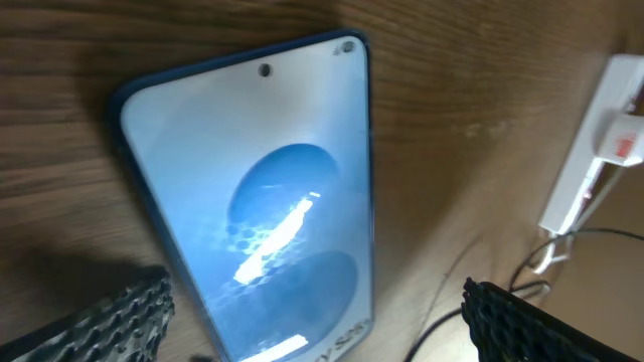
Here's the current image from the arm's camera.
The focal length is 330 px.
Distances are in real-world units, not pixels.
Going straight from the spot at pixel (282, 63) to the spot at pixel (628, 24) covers 16.5 inches.
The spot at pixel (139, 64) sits 3.0 inches from the camera.
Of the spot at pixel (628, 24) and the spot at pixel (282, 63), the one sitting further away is the spot at pixel (628, 24).
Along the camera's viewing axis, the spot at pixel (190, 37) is 3.2 inches out.
